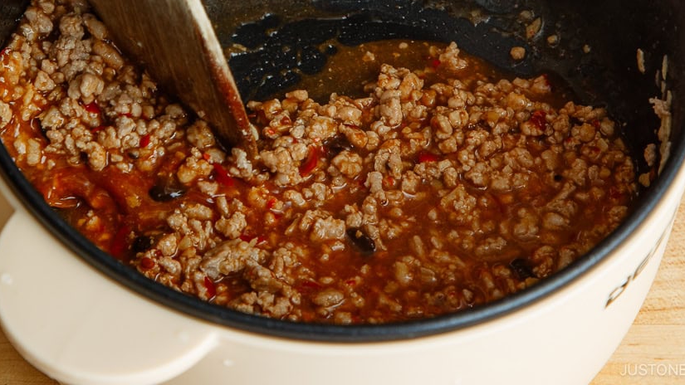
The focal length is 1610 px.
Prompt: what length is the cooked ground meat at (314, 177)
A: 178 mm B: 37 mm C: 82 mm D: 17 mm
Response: A: 178 mm

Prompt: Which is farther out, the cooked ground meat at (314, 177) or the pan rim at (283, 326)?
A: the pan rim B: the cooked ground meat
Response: B: the cooked ground meat

